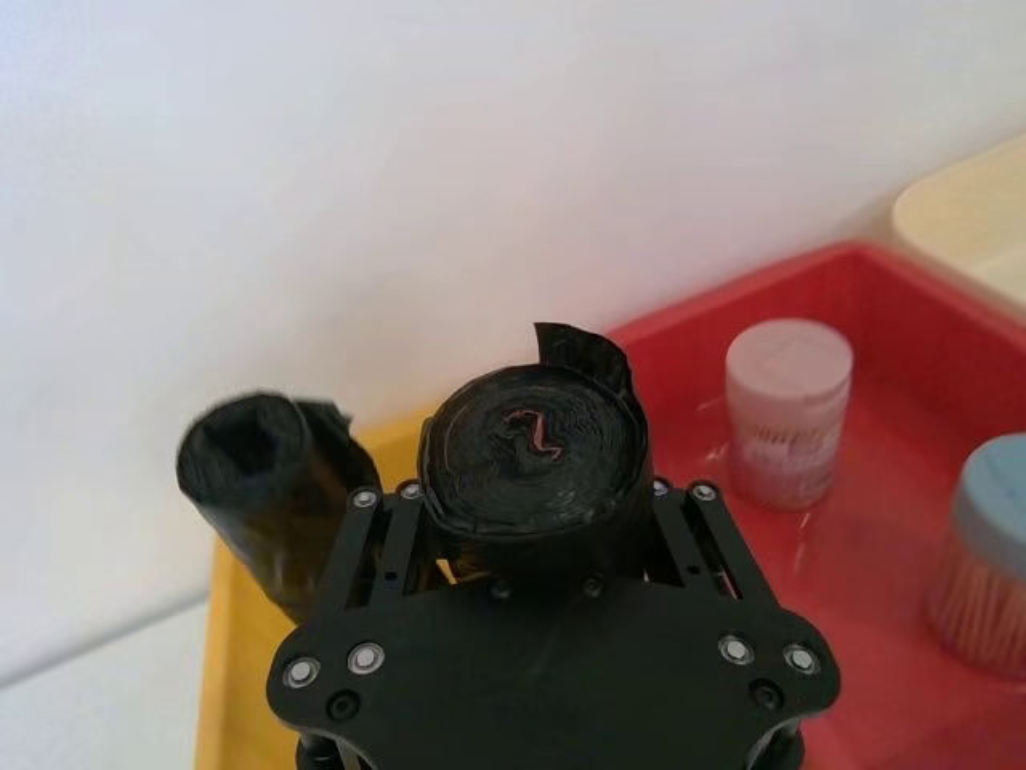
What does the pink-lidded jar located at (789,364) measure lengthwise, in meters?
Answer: about 0.094 meters
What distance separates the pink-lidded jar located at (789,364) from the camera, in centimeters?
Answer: about 27.6 centimeters
